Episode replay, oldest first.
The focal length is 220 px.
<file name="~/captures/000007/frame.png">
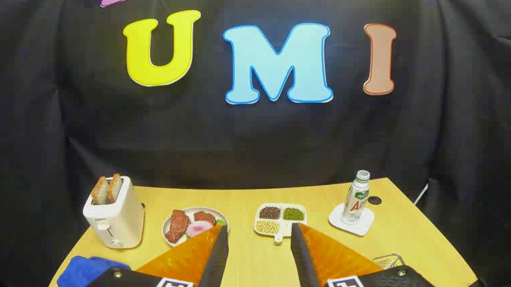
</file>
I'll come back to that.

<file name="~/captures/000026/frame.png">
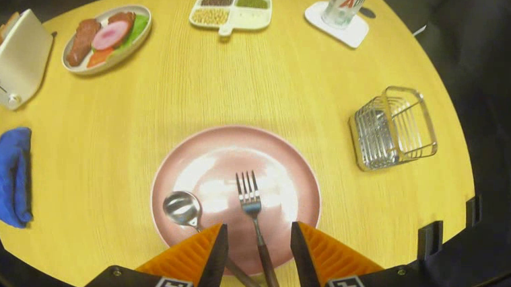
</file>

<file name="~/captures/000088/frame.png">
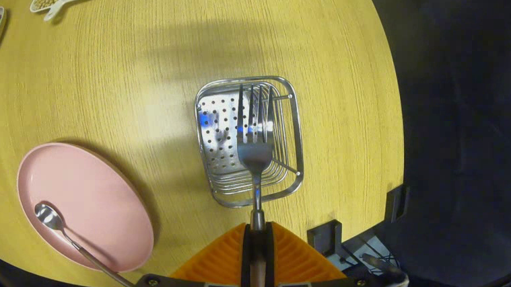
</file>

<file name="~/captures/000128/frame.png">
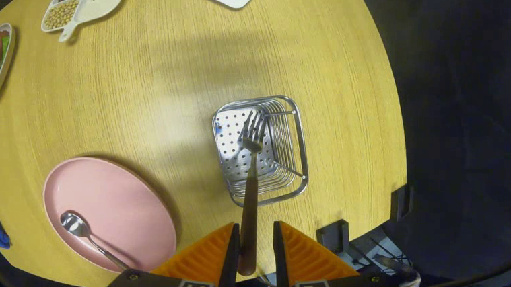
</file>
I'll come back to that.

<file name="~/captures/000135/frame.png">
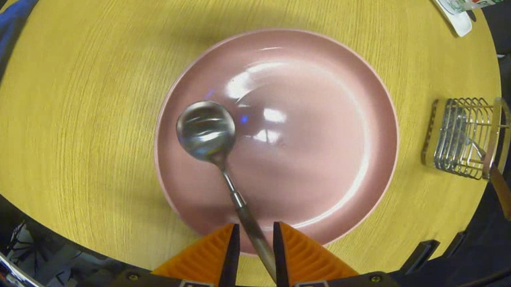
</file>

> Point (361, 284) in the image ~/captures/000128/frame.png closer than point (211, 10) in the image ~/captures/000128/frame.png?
yep
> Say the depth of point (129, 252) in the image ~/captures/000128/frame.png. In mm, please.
242mm
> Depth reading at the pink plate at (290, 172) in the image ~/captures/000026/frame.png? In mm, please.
265mm
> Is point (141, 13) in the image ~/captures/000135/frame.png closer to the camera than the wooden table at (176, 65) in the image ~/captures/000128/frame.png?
yep
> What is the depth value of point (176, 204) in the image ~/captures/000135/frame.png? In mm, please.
146mm
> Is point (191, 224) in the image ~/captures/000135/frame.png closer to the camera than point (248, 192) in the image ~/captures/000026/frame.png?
yep
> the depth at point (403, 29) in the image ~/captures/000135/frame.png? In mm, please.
190mm
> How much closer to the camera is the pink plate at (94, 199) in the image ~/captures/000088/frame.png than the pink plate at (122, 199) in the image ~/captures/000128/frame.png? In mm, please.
35mm
